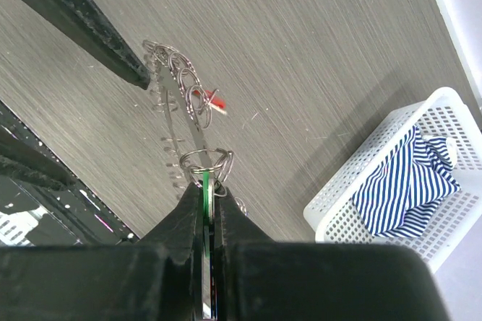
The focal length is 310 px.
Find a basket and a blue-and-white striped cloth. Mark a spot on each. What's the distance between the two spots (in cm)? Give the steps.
Basket: at (440, 115), depth: about 54.7 cm
Blue-and-white striped cloth: at (399, 195), depth: about 58.4 cm
Gap in the image plane: about 15.5 cm
Depth gap = 58.4 - 54.7 = 3.7 cm
Distance = sqrt(gap in the image plane^2 + depth gap^2) = sqrt(15.5^2 + 3.7^2) = 15.9 cm
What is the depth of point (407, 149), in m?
0.57
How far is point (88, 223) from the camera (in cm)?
45.5
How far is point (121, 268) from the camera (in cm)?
3.2
